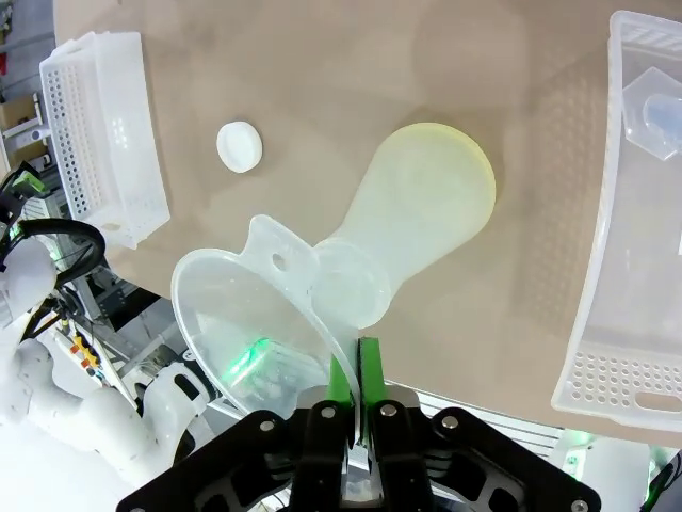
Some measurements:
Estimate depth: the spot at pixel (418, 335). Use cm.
~39.8 cm
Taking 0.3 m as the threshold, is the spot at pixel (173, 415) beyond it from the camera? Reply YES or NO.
YES
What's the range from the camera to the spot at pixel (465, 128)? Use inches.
~10.9 in
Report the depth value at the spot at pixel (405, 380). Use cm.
~44.0 cm
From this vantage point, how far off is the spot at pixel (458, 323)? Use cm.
~36.6 cm
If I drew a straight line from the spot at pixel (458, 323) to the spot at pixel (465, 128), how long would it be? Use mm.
~187 mm
